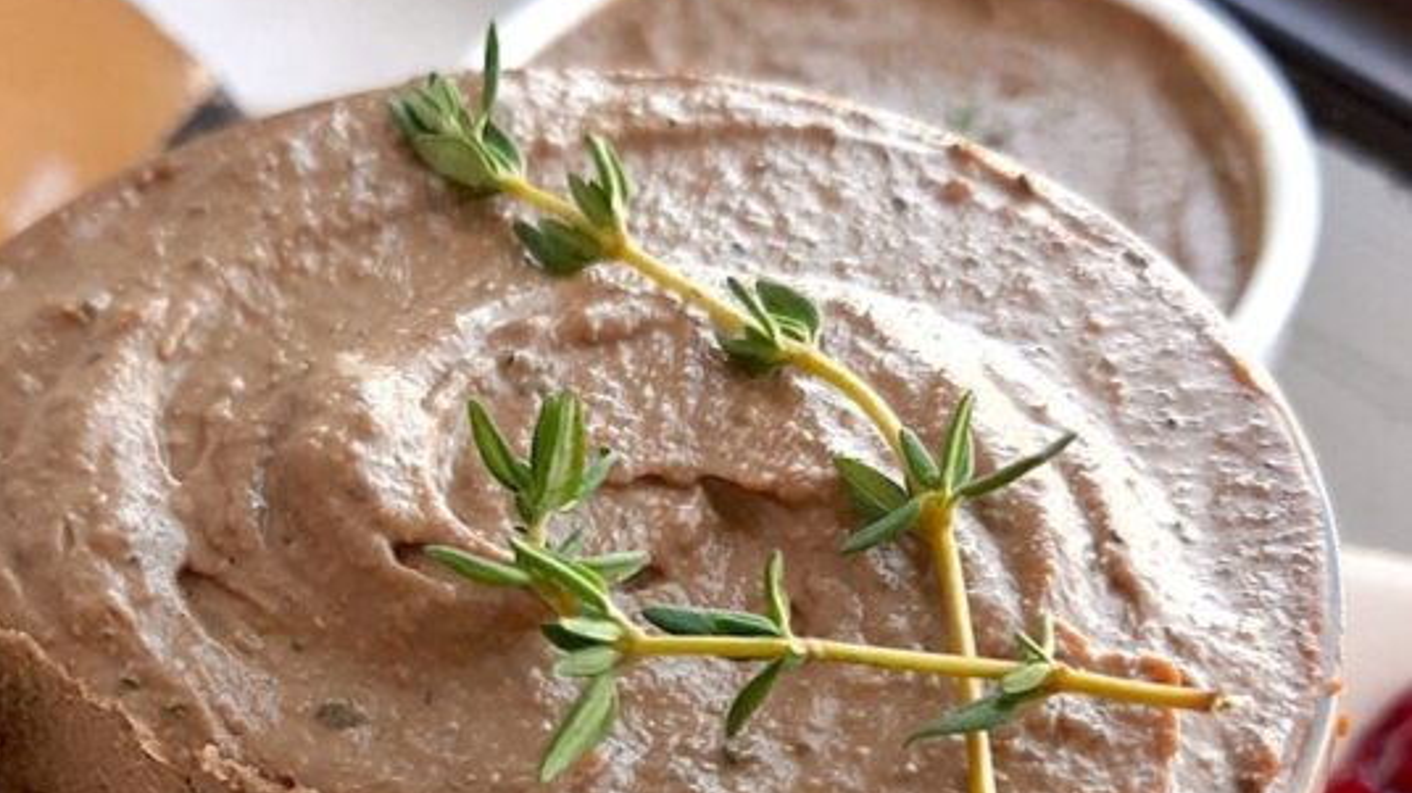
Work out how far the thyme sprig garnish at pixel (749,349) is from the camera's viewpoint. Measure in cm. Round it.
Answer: 26 centimeters.
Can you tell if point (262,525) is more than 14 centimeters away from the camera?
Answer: Yes.
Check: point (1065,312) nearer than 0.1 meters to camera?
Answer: No.
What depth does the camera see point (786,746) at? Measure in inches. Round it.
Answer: 10 inches.
